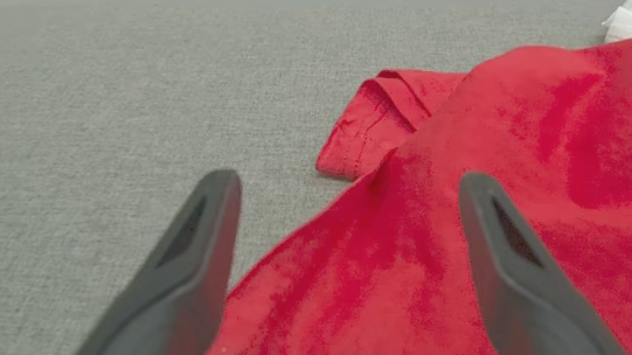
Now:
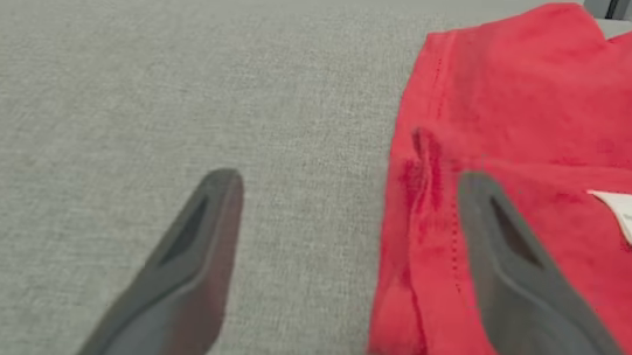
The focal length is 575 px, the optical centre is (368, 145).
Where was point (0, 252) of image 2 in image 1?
[71, 191]
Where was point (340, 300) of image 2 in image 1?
hidden
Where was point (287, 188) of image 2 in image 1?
[287, 135]
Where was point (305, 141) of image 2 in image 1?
[300, 103]
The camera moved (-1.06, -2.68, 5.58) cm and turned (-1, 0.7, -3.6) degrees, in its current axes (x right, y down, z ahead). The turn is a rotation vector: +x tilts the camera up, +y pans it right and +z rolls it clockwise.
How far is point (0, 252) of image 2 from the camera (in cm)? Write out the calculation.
Match in image 1: (71, 191)
Lens distortion: too large to triangulate
Estimated depth ≈ 17.7 cm
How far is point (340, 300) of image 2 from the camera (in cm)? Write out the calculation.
Match in image 1: hidden, so can't triangulate
Estimated depth ≈ 16.6 cm
